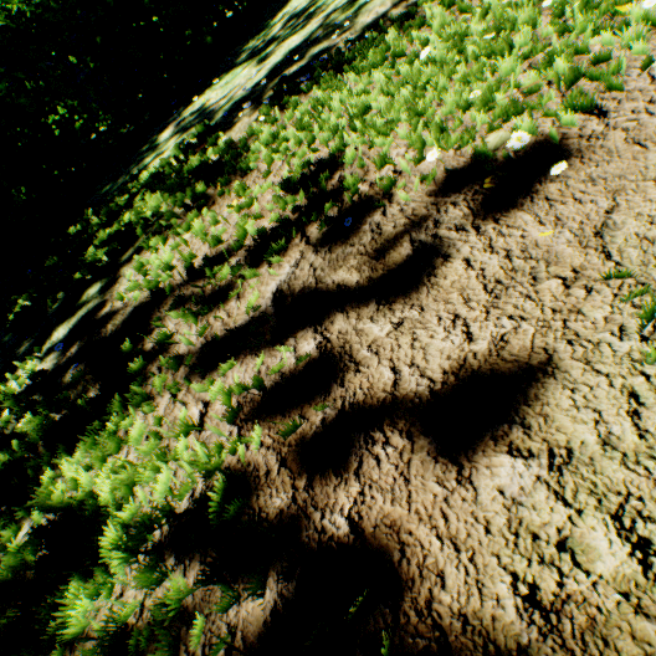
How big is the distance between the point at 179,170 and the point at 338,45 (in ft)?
6.32

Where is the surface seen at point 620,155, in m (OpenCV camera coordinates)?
(1.07, -0.63, 1.43)

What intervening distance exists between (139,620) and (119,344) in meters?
1.72

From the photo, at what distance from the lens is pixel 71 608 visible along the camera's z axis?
150 cm

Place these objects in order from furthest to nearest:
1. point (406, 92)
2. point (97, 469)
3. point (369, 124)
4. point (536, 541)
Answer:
point (369, 124) → point (406, 92) → point (97, 469) → point (536, 541)

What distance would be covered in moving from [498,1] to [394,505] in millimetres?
3075

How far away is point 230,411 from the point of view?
5.83 ft

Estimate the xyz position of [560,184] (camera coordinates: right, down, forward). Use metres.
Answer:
(0.90, -0.55, 1.52)

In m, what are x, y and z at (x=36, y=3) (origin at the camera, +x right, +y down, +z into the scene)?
(-3.94, -4.40, 5.52)

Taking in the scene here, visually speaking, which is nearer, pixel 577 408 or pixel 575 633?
pixel 575 633

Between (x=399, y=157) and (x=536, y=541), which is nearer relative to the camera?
(x=536, y=541)

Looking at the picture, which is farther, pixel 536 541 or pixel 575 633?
pixel 536 541

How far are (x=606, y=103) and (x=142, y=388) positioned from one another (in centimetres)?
259

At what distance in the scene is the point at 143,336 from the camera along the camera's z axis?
2.61 metres

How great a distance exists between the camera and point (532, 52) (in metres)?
2.00

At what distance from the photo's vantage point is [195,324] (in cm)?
234

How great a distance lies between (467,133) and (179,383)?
191 cm

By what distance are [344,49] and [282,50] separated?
5.25 feet

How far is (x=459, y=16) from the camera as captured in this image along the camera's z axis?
278cm

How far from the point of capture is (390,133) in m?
2.39

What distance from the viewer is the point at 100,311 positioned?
313 centimetres

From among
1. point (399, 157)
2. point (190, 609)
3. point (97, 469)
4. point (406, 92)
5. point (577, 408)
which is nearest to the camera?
point (577, 408)

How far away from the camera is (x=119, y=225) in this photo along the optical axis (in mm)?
4059
